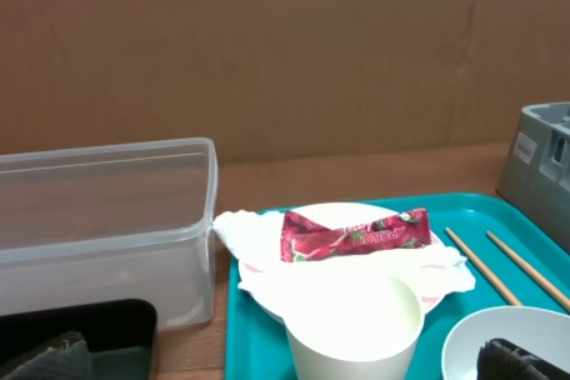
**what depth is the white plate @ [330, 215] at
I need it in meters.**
0.427 m.

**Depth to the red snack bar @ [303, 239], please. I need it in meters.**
0.376 m.

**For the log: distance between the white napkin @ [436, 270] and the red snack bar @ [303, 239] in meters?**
0.120 m.

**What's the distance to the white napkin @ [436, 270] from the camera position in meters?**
0.348 m.

